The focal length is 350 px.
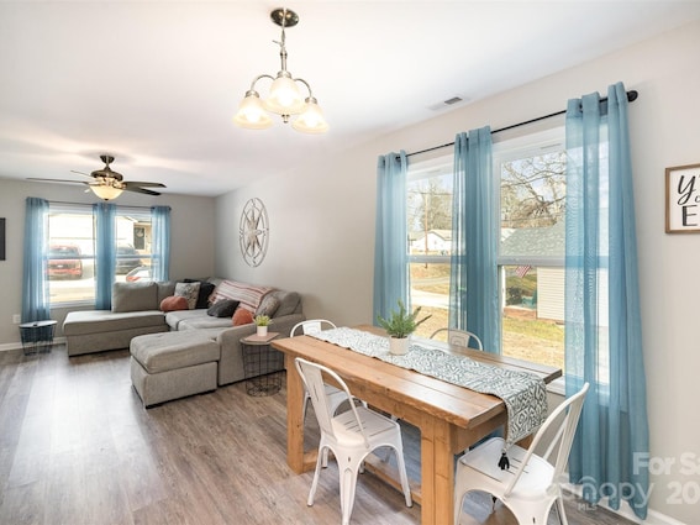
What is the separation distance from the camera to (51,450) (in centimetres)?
267

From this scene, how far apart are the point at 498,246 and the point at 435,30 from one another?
1445 millimetres

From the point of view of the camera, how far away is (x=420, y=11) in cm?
163

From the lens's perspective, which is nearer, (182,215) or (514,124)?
(514,124)

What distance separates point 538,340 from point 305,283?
281 centimetres

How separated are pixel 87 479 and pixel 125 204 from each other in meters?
5.02

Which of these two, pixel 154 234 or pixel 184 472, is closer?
pixel 184 472

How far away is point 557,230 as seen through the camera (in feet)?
7.28

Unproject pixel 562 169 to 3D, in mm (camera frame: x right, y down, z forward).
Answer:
(1369, -596, 2214)

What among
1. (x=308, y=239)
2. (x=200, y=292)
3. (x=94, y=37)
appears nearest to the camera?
(x=94, y=37)

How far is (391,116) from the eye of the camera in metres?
2.89

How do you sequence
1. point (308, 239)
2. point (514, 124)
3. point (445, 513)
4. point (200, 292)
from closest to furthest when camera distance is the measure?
point (445, 513)
point (514, 124)
point (308, 239)
point (200, 292)

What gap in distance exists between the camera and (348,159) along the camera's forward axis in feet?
12.3

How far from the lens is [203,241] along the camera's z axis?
703cm

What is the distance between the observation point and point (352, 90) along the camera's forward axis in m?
2.43

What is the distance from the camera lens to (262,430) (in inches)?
115

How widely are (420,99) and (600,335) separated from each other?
193cm

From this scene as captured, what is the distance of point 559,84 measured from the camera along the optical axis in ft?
6.97

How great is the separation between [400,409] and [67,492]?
211 cm

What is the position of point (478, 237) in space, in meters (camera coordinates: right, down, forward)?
(0.91, -0.17, 2.45)

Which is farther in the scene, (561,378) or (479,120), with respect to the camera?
(479,120)

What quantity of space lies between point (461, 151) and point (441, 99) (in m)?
0.40

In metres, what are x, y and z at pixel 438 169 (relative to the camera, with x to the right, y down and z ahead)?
(0.76, -0.78, 2.96)
